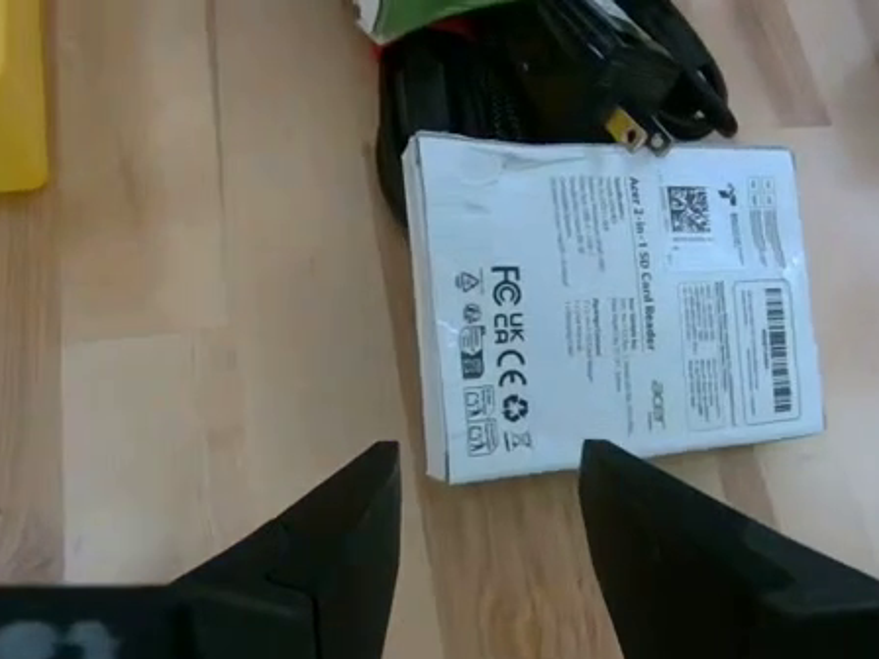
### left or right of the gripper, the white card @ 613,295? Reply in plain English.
Relative to the gripper, the white card @ 613,295 is on the right.

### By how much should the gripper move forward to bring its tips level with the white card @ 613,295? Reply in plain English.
Measured along the approach axis, the fingertips are short of the white card @ 613,295 by 2.6 inches.

